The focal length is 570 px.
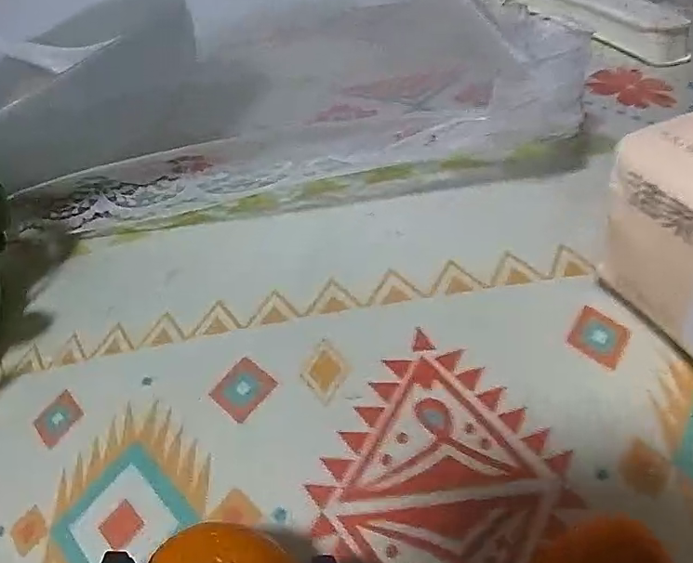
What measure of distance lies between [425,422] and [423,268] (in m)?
0.062

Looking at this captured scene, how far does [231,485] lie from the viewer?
14.9 cm

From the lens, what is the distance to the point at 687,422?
5.47 inches

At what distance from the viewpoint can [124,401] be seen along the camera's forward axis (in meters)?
0.180

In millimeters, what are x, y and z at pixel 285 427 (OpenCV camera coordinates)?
(-18, 42, 161)

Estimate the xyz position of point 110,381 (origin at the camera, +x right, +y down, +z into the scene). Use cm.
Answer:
(-8.3, 3.4, 18.8)

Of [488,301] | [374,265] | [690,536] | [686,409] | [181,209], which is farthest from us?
[181,209]

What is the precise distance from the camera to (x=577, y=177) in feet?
0.735

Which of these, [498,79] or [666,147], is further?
[498,79]

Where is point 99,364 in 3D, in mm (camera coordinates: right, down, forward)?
(-91, 29, 195)

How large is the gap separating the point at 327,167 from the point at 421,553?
0.152 m

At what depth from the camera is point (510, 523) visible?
129 mm

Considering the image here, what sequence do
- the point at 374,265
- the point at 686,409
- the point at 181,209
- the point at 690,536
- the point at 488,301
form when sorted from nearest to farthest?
the point at 690,536
the point at 686,409
the point at 488,301
the point at 374,265
the point at 181,209

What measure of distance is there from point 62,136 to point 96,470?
0.149 metres

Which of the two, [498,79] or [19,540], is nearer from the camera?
[19,540]

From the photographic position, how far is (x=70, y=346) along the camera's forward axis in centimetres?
20.7

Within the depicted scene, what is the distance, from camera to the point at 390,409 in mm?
160

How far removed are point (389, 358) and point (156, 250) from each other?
12.2 centimetres

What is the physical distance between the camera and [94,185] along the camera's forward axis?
245 millimetres

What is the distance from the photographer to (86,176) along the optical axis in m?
0.240

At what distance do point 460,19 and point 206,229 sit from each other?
139 mm

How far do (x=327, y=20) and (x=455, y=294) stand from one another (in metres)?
0.120

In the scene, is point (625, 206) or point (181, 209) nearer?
point (625, 206)
